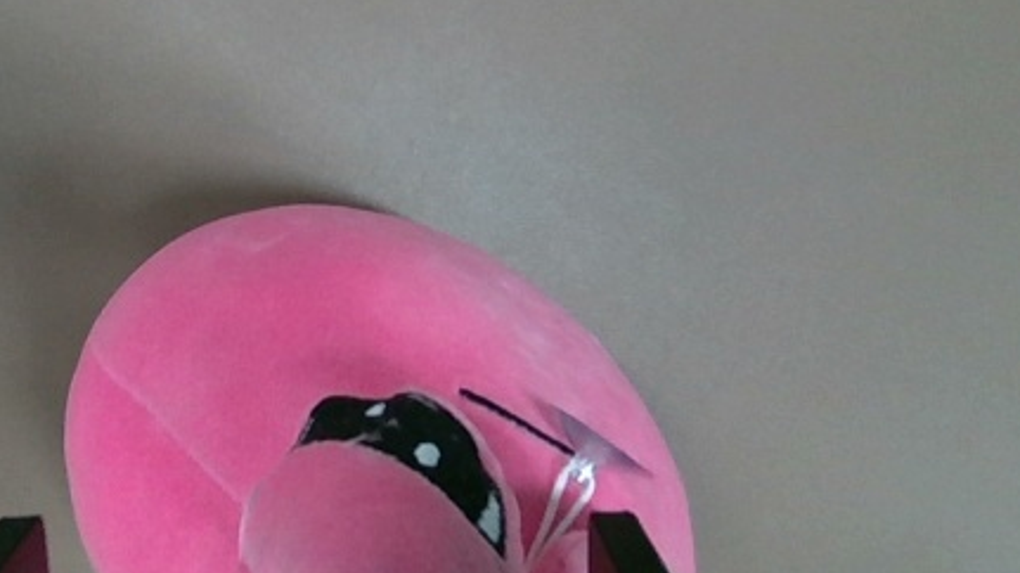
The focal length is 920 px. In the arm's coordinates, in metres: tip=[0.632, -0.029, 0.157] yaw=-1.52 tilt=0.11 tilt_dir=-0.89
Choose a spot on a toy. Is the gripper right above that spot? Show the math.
Toy: pixel (344, 436)
Spot straight below the gripper: (319, 531)
Offset right in the image ≈ 0.005 m
Offset up in the image ≈ 0.017 m
Image right, in the arm's axes = (cos(yaw), sin(yaw)) = (cos(-1.52), sin(-1.52)) = (0.051, -0.999)
Image up, in the arm's axes = (-sin(yaw), cos(yaw)) = (0.999, 0.051)
Move = offset right × image right + offset up × image up = 0.005 × (0.051, -0.999) + 0.017 × (0.999, 0.051) = (0.017, -0.004) m
Goal = tip + move = (0.632, -0.029) + (0.017, -0.004) = (0.649, -0.033) m
Distance to move = √(0.017² + (-0.004)²) = 0.017 m
Lined up (within 0.02 m)? 0.017 < 0.02, so yes
